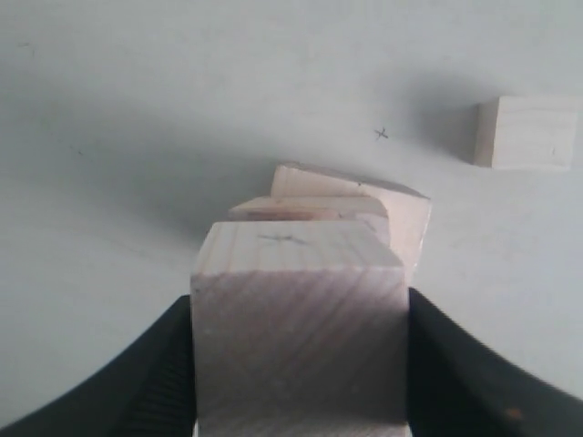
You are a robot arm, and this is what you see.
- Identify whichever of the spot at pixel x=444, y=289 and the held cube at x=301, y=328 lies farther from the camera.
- The spot at pixel x=444, y=289.
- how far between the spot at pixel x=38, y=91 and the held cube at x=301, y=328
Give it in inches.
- Roughly 12.1 inches.
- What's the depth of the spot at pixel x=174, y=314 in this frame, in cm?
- Roughly 10.4 centimetres.
